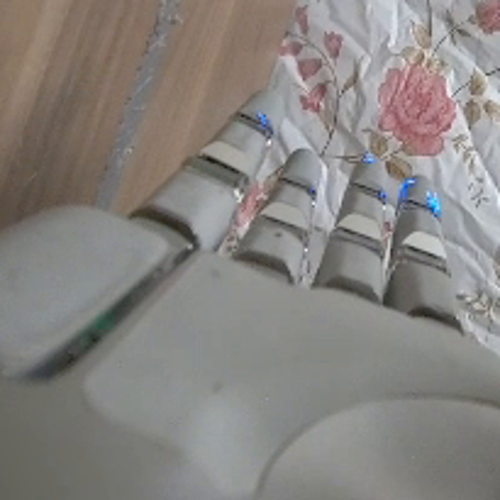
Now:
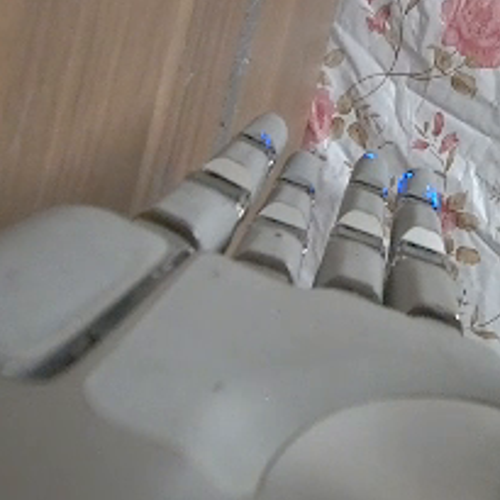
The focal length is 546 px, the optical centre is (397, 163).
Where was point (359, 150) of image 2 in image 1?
hidden
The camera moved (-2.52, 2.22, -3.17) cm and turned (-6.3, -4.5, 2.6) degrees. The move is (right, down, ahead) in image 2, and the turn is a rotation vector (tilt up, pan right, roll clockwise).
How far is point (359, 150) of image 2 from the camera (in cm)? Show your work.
Same point in image 1: hidden, so can't triangulate
Depth by eye: about 56.3 cm
